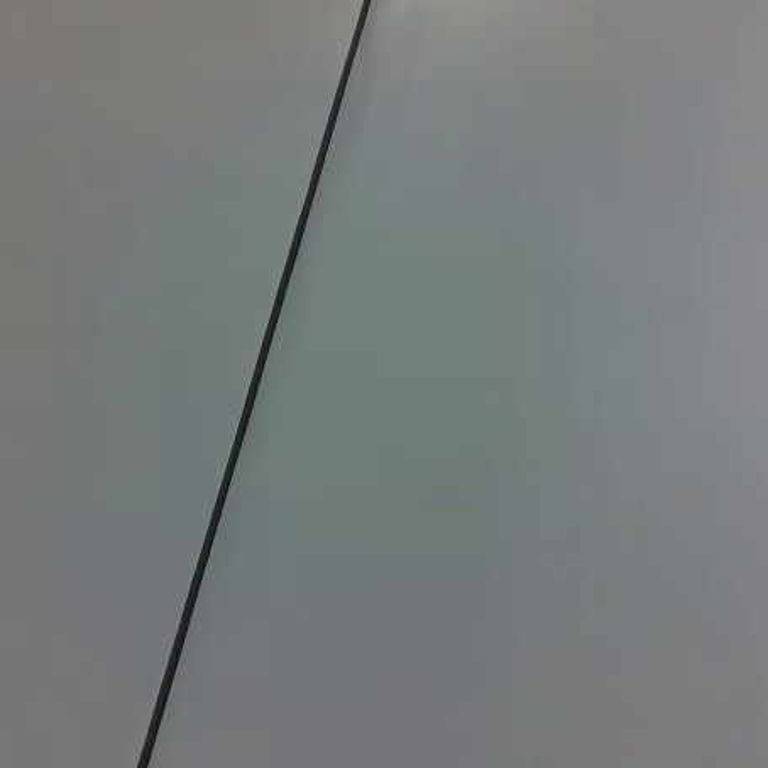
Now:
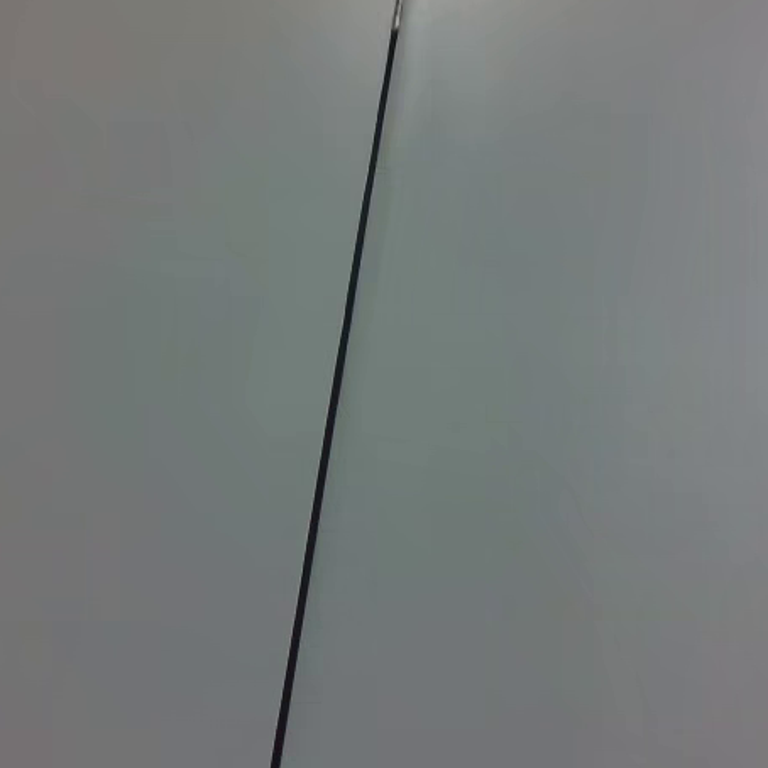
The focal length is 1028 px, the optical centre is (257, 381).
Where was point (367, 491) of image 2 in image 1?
[305, 367]
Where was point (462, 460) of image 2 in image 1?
[401, 345]
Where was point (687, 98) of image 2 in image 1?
[671, 12]
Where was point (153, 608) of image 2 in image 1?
[82, 455]
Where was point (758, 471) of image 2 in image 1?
[685, 377]
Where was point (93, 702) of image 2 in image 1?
[14, 535]
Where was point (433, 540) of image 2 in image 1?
[363, 418]
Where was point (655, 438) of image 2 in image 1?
[590, 339]
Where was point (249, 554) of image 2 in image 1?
[182, 414]
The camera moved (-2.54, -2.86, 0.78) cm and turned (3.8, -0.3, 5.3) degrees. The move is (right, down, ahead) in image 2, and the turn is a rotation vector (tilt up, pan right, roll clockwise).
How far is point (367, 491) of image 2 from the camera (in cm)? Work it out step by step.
In image 1: (305, 367)
Lens distortion: small
With the camera's turn undone = (305, 367) rotated by (-3.8, 0.3, -5.3) degrees = (312, 431)
Disparity in y = 431 − 491 = -60 px
Pixels from centre = 431 − 381 = 50 px
Depth = (focal length × move down − pixels from centre × move ahead) / disparity = (1028 × (-2.86) − 50 × 0.78) / (-60) = (-2940.08 − 39) / (-60) = -2979.08 / (-60) = 49.7 cm
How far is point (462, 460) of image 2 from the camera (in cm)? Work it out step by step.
In image 1: (401, 345)
Lens distortion: small
With the camera's turn undone = (401, 345) rotated by (-3.8, 0.3, -5.3) degrees = (406, 400)
Disparity in y = 400 − 460 = -60 px
Pixels from centre = 400 − 381 = 19 px
Depth = (focal length × move down − pixels from centre × move ahead) / disparity = (1028 × (-2.86) − 19 × 0.78) / (-60) = (-2940.08 − 14.82) / (-60) = -2954.9 / (-60) = 49.2 cm
